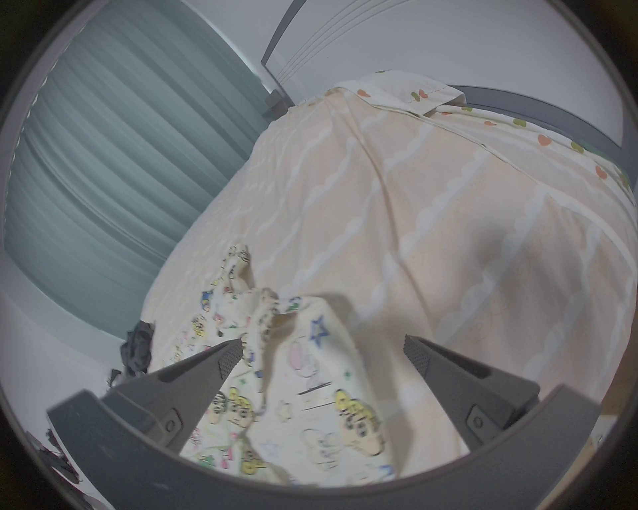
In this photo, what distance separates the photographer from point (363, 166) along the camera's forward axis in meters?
0.201

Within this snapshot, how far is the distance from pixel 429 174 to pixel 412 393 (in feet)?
0.667

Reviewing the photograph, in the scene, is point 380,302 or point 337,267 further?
point 337,267

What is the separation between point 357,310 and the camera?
153 mm

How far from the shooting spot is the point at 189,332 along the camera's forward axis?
0.913ft

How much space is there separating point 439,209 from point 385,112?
0.186 m

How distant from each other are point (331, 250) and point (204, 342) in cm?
26.0

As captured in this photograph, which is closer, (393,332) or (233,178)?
(393,332)

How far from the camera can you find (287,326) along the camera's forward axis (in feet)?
0.538

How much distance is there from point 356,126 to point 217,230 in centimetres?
53.2

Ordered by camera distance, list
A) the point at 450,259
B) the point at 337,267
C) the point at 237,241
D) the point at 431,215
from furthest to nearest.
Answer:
the point at 237,241 → the point at 337,267 → the point at 431,215 → the point at 450,259

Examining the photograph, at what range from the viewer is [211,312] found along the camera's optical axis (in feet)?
0.841

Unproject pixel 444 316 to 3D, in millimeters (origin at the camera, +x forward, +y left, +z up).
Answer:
(105, -93, -46)

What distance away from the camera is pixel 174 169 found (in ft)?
3.349

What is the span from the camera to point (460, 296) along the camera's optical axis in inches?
4.12

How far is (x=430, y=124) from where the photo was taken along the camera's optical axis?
0.169 meters

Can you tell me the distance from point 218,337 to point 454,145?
0.407m

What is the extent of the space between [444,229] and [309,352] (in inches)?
6.28

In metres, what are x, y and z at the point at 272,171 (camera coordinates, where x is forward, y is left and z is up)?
(0.353, 0.103, 0.184)

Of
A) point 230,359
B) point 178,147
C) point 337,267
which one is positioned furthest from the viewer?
point 178,147

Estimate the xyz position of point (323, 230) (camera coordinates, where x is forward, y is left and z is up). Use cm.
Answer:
(21.1, -0.6, 2.9)

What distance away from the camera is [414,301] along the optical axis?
0.118 metres

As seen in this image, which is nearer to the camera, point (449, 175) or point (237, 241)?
point (449, 175)
